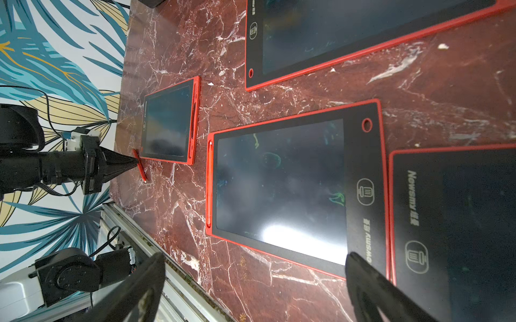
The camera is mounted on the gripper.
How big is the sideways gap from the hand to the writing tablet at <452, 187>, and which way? right 5.2 inches
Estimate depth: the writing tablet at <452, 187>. ~4.8 inches
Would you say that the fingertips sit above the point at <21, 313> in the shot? yes
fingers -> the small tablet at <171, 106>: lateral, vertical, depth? left 6.6 inches, up 0.5 inches, forward 11.8 inches
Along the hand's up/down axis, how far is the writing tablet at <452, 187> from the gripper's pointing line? up 0.7 inches
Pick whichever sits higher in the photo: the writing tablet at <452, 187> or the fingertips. the writing tablet at <452, 187>
